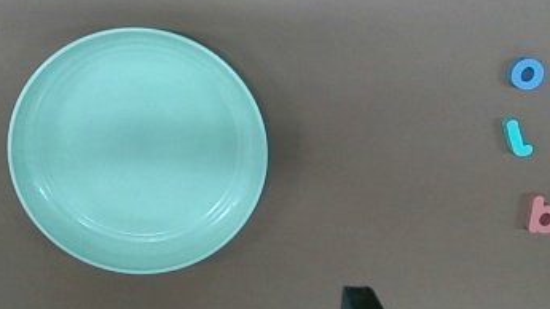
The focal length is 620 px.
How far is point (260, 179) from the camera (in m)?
0.472
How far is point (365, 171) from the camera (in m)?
0.495
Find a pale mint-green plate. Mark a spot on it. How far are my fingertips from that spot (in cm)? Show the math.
Where the fingertips would meet: pixel (160, 300), depth ≈ 16.4 cm
Pale mint-green plate: pixel (139, 152), depth ≈ 49.3 cm
Ahead = object depth − fingertip depth = 49.3 − 16.4 = 32.9 cm
Right of the fingertips ≈ -3.7 cm
Down from the fingertips ≈ 0.5 cm
Total distance = √(ahead² + right² + down²) = √(32.9² + (-3.7)² + 0.5²) = 33.1 cm
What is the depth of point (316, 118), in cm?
48.8
